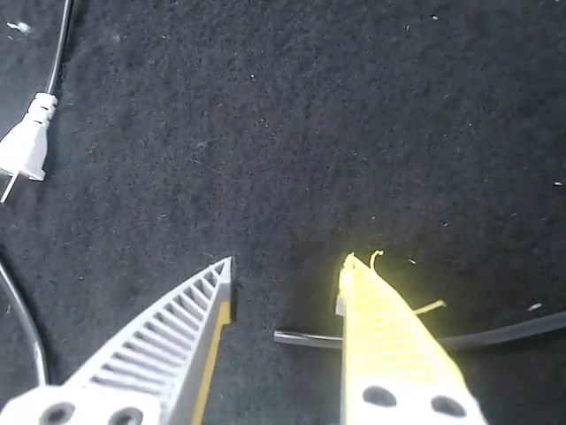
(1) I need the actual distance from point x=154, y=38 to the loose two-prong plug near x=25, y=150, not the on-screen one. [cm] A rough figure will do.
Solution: about 7 cm
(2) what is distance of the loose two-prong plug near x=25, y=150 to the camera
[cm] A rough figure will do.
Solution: about 17 cm
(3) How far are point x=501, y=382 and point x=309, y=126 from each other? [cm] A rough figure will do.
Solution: about 11 cm
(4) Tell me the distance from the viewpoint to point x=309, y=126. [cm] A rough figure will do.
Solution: about 16 cm
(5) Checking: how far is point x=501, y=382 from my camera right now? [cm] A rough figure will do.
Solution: about 13 cm
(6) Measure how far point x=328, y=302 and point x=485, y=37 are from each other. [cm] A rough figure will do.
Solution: about 11 cm
